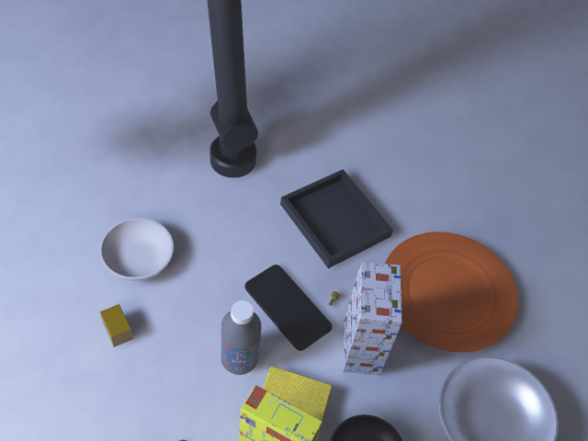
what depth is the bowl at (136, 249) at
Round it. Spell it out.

One hundred twenty-five centimetres

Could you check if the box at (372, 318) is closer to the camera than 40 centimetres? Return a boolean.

False

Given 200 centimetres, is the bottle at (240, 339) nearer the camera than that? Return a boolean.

True

